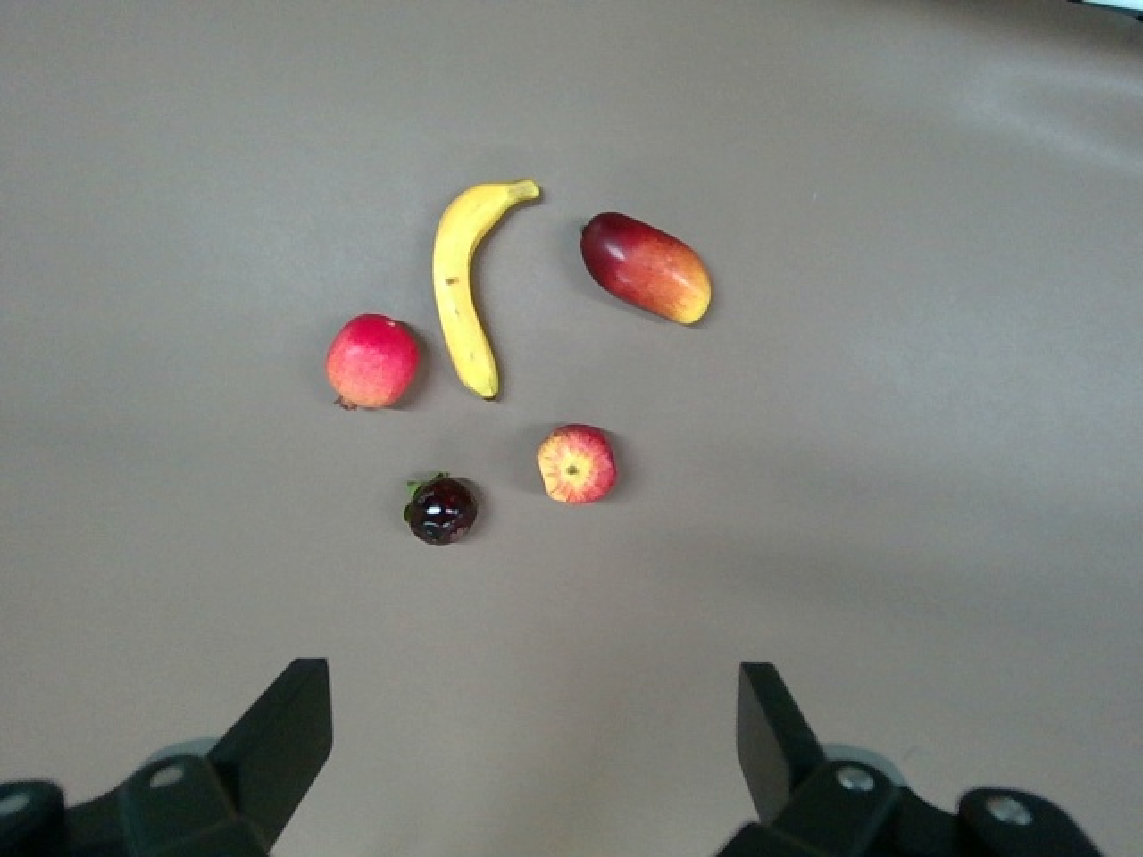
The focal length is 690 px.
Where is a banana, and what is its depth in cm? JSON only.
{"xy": [474, 213], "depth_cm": 58.6}
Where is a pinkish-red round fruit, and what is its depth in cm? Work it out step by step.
Location: (370, 361)
Edge pixels: (372, 315), (372, 407)
Apparent size = 407 - 315 = 92 px
Actual size ≈ 7.9 cm
Distance = focal length × actual size / apparent size = 690 × 7.9 / 92 = 59.2 cm
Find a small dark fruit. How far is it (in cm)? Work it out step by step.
Location: (442, 504)
Edge pixels: (406, 508), (477, 508)
Apparent size = 477 - 406 = 71 px
Actual size ≈ 6.2 cm
Distance = focal length × actual size / apparent size = 690 × 6.2 / 71 = 60.3 cm
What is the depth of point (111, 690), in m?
0.69
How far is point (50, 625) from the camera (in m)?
0.68
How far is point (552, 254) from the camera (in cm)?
61.8
